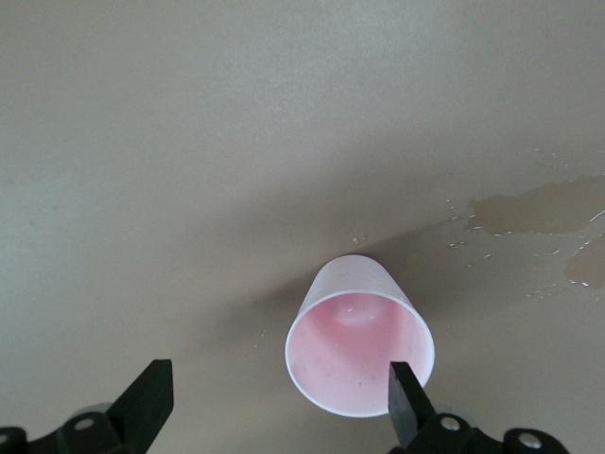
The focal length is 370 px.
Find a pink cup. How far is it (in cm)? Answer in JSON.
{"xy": [355, 325], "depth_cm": 26.5}
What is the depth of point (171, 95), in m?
0.238
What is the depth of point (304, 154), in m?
0.243
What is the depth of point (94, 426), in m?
0.102
